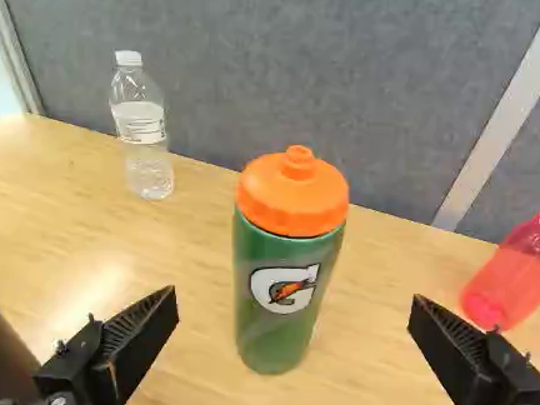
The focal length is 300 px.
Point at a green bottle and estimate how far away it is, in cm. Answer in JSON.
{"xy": [290, 211], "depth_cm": 16.2}
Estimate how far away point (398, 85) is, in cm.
41.8
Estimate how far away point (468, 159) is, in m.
0.45
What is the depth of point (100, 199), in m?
0.46
